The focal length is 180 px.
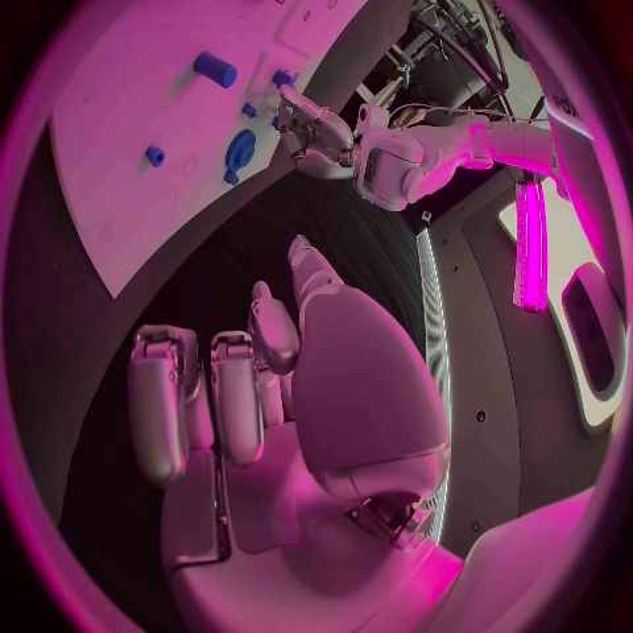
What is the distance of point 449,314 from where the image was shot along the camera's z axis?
1365 millimetres

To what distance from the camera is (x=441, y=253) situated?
1834 mm

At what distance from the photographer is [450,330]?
127.9 centimetres

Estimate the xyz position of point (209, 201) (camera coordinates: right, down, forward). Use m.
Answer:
(-0.173, -0.156, 0.244)

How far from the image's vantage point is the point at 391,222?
6.273ft

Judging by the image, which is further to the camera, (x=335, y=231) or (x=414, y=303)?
(x=414, y=303)

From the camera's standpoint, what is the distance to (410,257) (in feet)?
6.326

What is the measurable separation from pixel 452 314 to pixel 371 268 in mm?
897

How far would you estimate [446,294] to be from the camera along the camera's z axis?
149.8cm

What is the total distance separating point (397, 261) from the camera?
5.339ft

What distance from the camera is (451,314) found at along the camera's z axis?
1341 mm

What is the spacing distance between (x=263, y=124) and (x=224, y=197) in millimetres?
135

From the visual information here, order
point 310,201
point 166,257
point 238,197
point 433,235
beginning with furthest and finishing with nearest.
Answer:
1. point 433,235
2. point 310,201
3. point 238,197
4. point 166,257

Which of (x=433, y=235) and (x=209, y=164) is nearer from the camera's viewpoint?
(x=209, y=164)

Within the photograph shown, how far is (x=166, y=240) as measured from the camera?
204mm

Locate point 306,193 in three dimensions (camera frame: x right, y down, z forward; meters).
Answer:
(-0.036, -0.671, 1.089)

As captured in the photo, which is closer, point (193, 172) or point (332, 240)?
point (193, 172)

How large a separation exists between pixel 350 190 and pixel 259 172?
57.05 inches

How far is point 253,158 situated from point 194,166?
158mm

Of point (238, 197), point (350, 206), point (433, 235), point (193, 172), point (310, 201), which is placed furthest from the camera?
point (433, 235)

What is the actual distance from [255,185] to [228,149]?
0.205 m

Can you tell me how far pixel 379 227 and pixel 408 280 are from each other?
523 millimetres

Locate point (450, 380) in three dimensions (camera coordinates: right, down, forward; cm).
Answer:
(105.0, 38.6, 107.1)
